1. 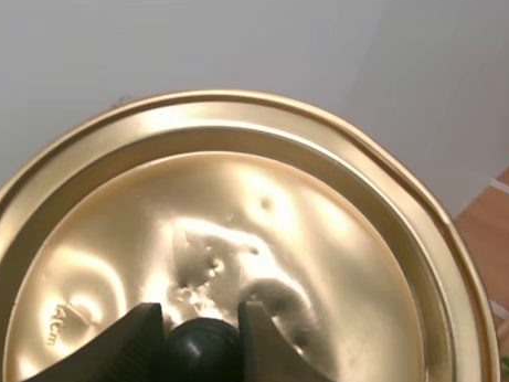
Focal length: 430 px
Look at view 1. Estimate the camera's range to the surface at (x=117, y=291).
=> 14.0 centimetres
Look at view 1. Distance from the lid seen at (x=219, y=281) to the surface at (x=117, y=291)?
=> 3.4 centimetres
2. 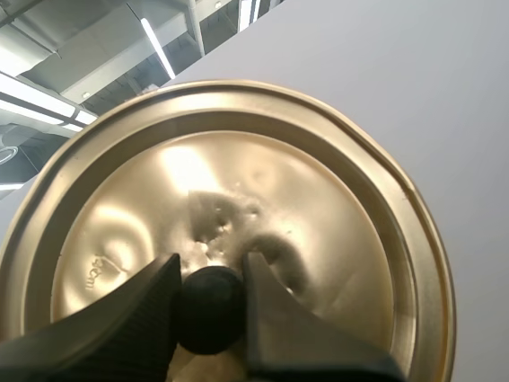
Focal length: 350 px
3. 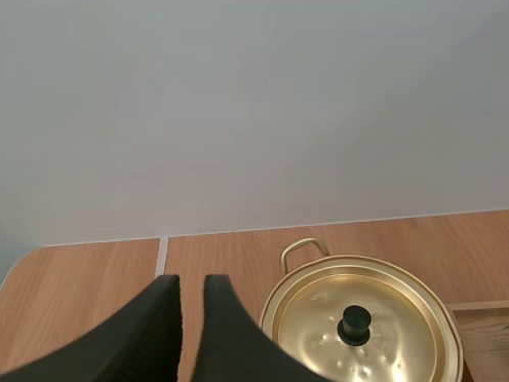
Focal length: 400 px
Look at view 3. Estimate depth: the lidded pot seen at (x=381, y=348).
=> 33.8 centimetres
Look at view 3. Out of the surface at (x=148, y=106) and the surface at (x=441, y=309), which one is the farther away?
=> the surface at (x=148, y=106)
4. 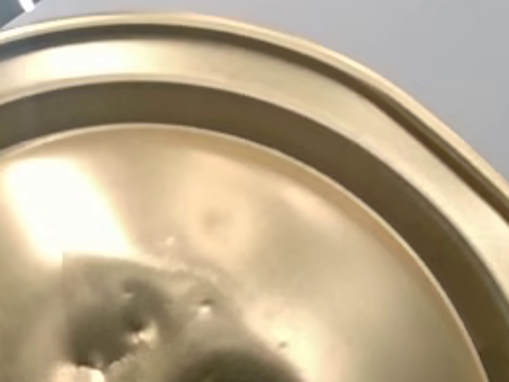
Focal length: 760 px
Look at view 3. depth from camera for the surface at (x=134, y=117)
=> 42.7 centimetres
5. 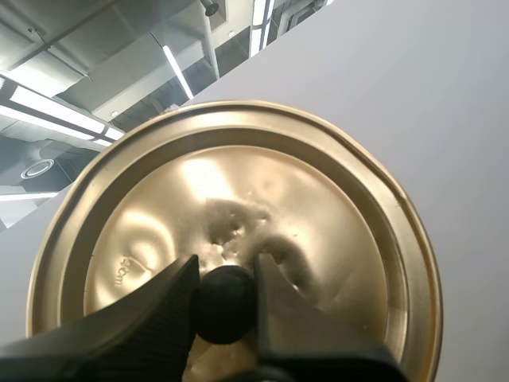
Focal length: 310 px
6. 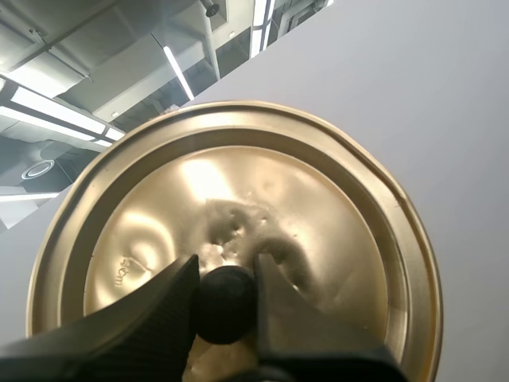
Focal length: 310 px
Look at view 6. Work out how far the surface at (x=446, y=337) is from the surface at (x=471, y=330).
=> 3.7 centimetres
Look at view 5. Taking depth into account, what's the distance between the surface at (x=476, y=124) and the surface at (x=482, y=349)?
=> 24.7 centimetres
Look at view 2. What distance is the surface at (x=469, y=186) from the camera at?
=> 41.8 centimetres
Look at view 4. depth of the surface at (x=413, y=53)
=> 39.6 centimetres
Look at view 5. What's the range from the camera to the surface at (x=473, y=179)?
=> 35.2 centimetres
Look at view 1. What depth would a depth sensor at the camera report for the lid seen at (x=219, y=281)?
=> 13.9 centimetres
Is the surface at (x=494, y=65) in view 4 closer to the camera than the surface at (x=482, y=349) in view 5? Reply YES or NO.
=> NO
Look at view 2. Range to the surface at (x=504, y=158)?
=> 42.2 centimetres
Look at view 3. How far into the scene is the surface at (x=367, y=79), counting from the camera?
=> 40.7 centimetres
